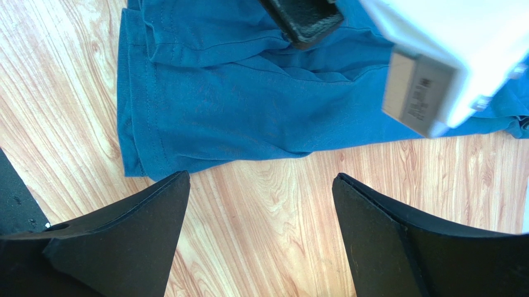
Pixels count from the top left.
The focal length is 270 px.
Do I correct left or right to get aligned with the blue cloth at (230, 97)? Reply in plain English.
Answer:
Left, that's it.
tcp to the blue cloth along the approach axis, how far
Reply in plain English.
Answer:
8.8 cm or so.
